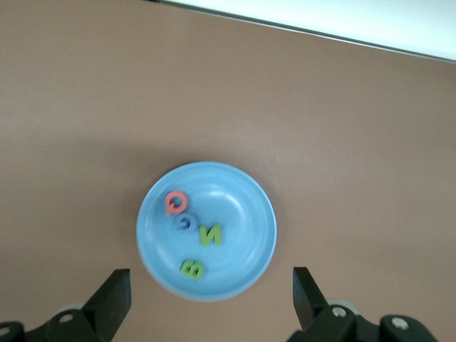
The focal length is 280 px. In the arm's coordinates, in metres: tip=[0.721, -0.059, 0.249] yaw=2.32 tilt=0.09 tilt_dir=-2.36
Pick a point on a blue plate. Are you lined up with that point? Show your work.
Blue plate: at (226, 199)
Spot straight below the gripper: (221, 207)
Error right in the picture ≈ 0.007 m
Error up in the picture ≈ 0.012 m
Picture right, in the arm's axes = (cos(yaw), sin(yaw)) = (cos(2.32), sin(2.32)) = (-0.681, 0.732)
Picture up, in the arm's axes = (-sin(yaw), cos(yaw)) = (-0.732, -0.681)
Move = error right × picture right + error up × picture up = 0.007 × (-0.681, 0.732) + 0.012 × (-0.732, -0.681) = (-0.014, -0.003) m
Target = tip + move = (0.721, -0.059) + (-0.014, -0.003) = (0.707, -0.062) m
Distance to move = √((-0.014)² + (-0.003)²) = 0.014 m
Lined up (within 0.02 m)? 0.014 < 0.02, so yes
